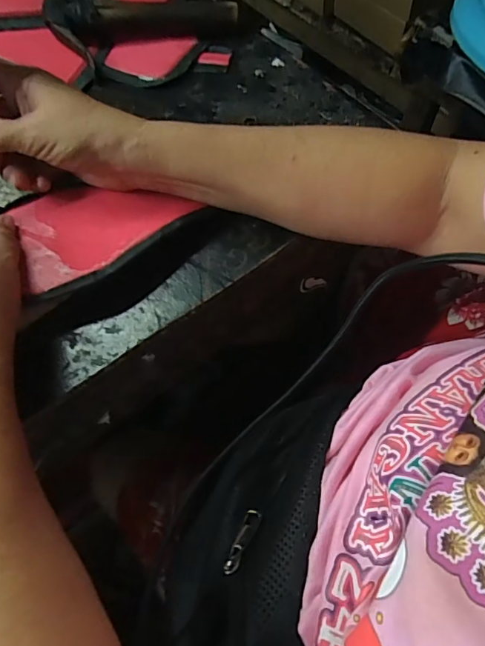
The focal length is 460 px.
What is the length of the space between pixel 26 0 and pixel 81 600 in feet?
1.671

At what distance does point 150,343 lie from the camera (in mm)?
323

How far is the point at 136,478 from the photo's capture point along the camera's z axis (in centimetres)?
51.1

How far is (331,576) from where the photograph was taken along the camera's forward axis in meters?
0.265

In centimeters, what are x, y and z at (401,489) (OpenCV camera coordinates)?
(8.6, 8.8, 24.3)

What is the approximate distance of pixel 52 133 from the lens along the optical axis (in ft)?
0.994

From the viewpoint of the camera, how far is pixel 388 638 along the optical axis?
0.573 ft

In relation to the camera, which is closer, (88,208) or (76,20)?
(88,208)

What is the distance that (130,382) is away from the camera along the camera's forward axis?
0.344 metres

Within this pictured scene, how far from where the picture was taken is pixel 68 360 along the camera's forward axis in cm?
31.4

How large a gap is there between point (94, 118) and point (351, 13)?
852 millimetres

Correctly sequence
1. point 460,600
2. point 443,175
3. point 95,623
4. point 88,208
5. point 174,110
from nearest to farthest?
1. point 460,600
2. point 95,623
3. point 443,175
4. point 88,208
5. point 174,110

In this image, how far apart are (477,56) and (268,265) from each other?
0.478 m

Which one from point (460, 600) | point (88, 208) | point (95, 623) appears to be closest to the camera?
point (460, 600)

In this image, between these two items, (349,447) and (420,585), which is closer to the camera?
(420,585)

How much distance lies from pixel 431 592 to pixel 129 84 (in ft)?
1.534

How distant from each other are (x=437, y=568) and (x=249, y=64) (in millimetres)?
457

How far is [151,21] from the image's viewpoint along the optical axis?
459mm

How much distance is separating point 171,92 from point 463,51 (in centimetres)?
43.7

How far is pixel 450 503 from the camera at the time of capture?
0.194 metres

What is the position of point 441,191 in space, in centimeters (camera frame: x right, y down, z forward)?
(13.2, -8.7, 28.8)

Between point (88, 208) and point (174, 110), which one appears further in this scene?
point (174, 110)

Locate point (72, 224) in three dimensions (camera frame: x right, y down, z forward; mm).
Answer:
(-116, -70, 339)
